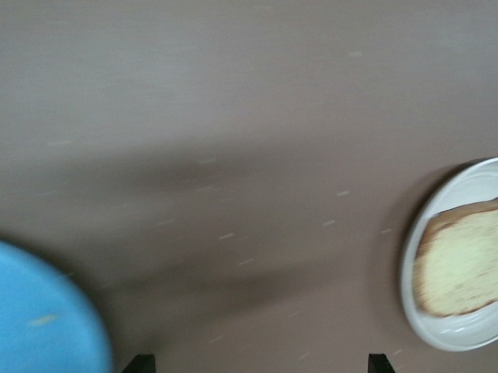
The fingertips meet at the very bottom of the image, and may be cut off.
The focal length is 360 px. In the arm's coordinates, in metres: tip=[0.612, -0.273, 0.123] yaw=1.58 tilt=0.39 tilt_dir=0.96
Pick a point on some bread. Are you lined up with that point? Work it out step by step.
Bread: at (473, 258)
Where the gripper would land: (219, 257)
Offset right in the picture ~ 0.253 m
Offset up in the picture ~ -0.037 m
Picture right, in the arm's axes = (cos(yaw), sin(yaw)) = (cos(1.58), sin(1.58)) = (-0.009, 1.000)
Picture up, in the arm's axes = (-sin(yaw), cos(yaw)) = (-1.000, -0.009)
Move = offset right * picture right + offset up * picture up = 0.253 * (-0.009, 1.000) + (-0.037) * (-1.000, -0.009) = (0.035, 0.253) m
Target = tip + move = (0.612, -0.273) + (0.035, 0.253) = (0.647, -0.020) m
Distance to move = sqrt(0.035**2 + 0.253**2) = 0.255 m
Lined up (within 0.02 m)? 0.255 >= 0.02, so no
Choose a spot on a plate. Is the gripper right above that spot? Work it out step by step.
Plate: at (493, 178)
Where the gripper would land: (219, 257)
Offset right in the picture ~ 0.267 m
Offset up in the picture ~ 0.044 m
Picture right, in the arm's axes = (cos(yaw), sin(yaw)) = (cos(1.58), sin(1.58)) = (-0.009, 1.000)
Picture up, in the arm's axes = (-sin(yaw), cos(yaw)) = (-1.000, -0.009)
Move = offset right * picture right + offset up * picture up = 0.267 * (-0.009, 1.000) + 0.044 * (-1.000, -0.009) = (-0.046, 0.267) m
Target = tip + move = (0.612, -0.273) + (-0.046, 0.267) = (0.566, -0.006) m
Distance to move = sqrt((-0.046)**2 + 0.267**2) = 0.271 m
Lined up (within 0.02 m)? 0.271 >= 0.02, so no
